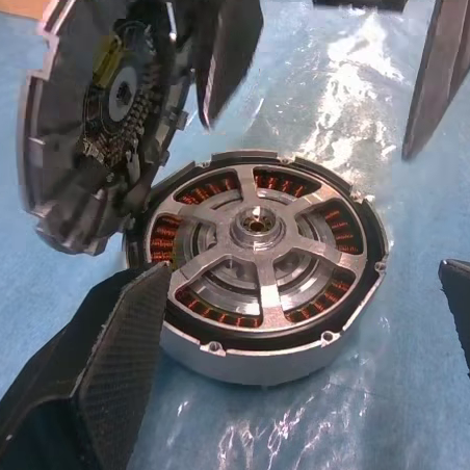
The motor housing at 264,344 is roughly 0.075 m across.
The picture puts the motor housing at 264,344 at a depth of 0.122 m.
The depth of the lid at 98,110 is 0.105 m.
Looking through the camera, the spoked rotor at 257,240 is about 0.140 m away.
